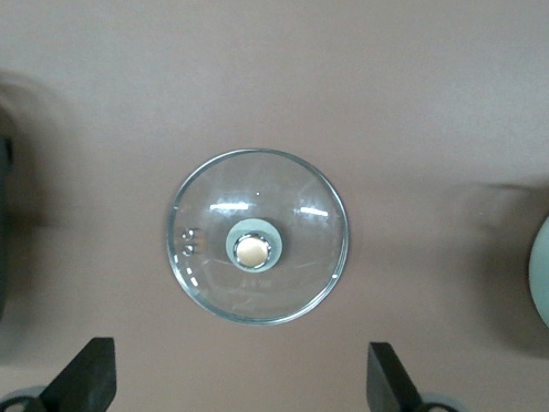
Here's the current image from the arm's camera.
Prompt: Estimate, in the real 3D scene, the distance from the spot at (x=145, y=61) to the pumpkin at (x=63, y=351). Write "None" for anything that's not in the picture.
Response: None

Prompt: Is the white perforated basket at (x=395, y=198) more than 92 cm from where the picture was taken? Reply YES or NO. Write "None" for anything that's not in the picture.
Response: None

